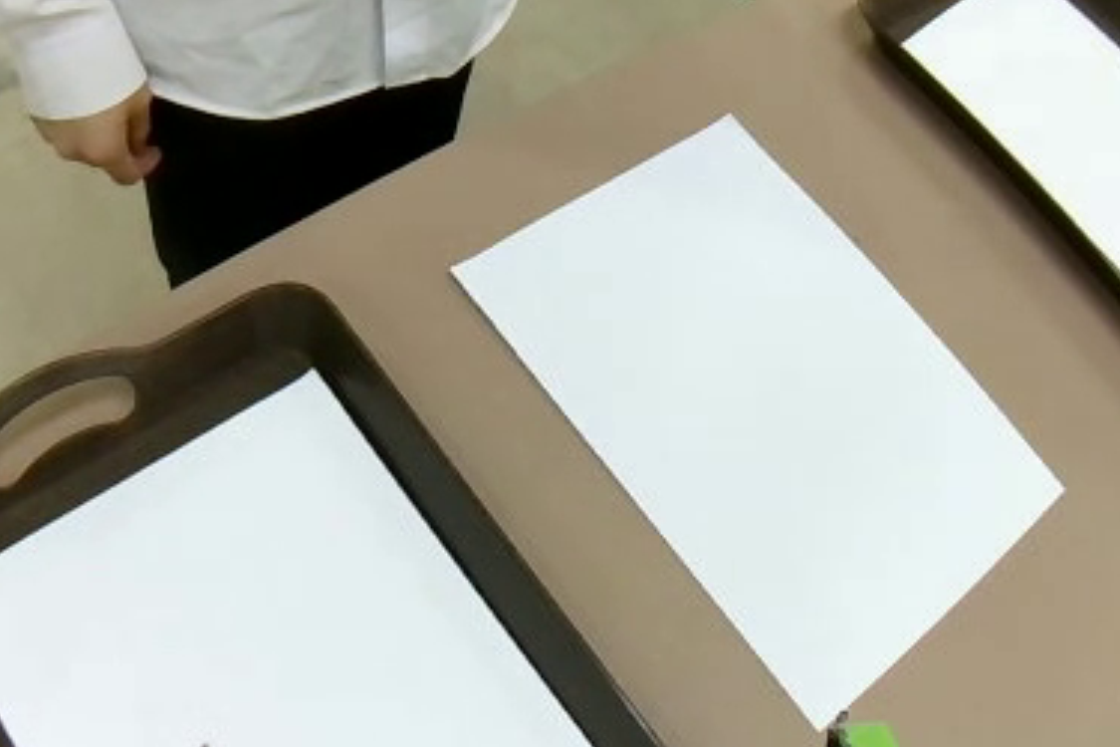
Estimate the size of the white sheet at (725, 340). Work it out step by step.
Physical span ≈ 29.3 cm
Edge pixels: (604, 188), (943, 614)
Span in the image = √((943 − 604)² + (614 − 188)²) = 544 px
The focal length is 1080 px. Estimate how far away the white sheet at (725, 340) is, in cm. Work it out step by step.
Depth = focal length × physical span / span in the image = 1080 × 29.3 / 544 = 58.2 cm
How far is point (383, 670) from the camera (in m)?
0.47
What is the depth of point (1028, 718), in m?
0.49
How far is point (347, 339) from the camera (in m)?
0.51
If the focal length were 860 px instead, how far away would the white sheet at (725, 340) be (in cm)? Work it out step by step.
Depth = focal length × physical span / span in the image = 860 × 29.3 / 544 = 46.3 cm
